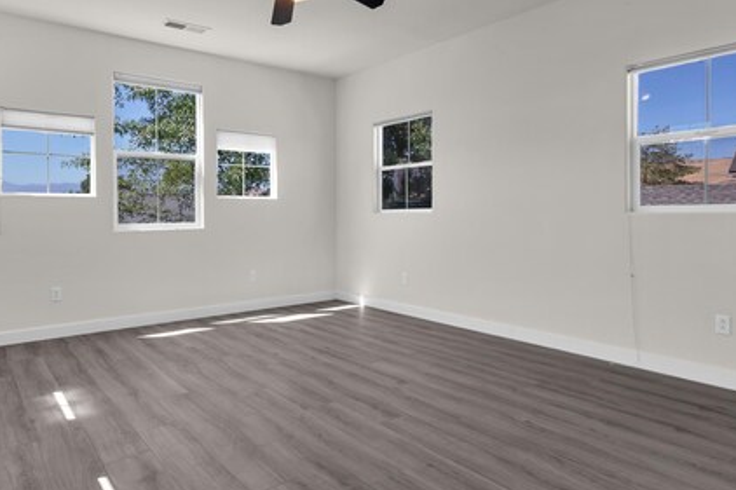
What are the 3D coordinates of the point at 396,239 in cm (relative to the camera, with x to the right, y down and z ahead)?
(30, -7, 580)

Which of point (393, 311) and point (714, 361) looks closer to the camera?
point (714, 361)

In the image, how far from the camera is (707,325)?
3.63 m

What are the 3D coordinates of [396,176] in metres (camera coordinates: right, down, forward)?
(0.31, -0.80, 5.88)

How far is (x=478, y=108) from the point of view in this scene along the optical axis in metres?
4.92

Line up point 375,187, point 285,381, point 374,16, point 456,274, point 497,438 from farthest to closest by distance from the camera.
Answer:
point 375,187, point 456,274, point 374,16, point 285,381, point 497,438

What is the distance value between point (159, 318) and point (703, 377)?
460cm

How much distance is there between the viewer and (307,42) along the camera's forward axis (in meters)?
5.00

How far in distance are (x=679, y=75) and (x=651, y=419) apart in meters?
2.38

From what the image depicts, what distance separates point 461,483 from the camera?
220cm

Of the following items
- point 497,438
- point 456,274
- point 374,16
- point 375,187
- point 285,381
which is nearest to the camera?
point 497,438

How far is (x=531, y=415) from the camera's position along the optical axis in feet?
9.67

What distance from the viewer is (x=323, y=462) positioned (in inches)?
91.3

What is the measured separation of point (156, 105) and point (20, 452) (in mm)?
3714

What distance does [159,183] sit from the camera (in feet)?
16.6

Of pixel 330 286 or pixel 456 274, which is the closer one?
pixel 456 274

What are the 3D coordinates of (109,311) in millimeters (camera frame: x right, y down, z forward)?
(-2546, 648, 4659)

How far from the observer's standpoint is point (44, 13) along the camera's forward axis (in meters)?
3.95

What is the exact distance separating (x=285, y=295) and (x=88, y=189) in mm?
2605

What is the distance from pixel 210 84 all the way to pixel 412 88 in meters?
2.23

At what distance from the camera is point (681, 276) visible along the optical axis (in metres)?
3.73

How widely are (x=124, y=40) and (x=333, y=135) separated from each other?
2.77 metres

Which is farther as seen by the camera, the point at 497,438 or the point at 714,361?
the point at 714,361
